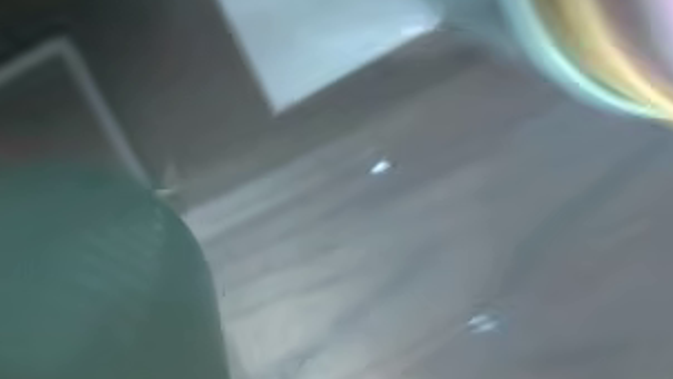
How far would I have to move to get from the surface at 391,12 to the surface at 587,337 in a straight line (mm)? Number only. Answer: 134
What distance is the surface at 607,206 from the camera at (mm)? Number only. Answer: 250
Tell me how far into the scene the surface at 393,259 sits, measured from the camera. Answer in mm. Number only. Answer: 236
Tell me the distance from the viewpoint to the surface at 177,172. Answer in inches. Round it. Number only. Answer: 8
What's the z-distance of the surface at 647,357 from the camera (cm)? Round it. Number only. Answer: 27
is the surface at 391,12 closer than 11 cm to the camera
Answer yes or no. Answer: no
